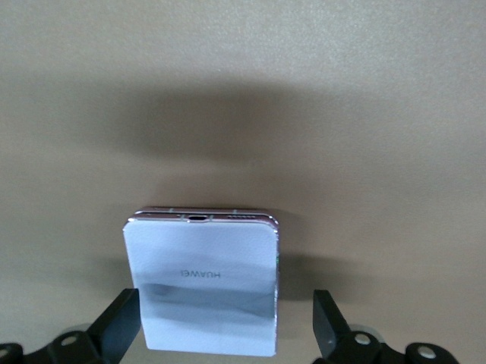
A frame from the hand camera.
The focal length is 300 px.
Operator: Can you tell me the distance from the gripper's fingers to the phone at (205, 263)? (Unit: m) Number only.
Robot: 0.036
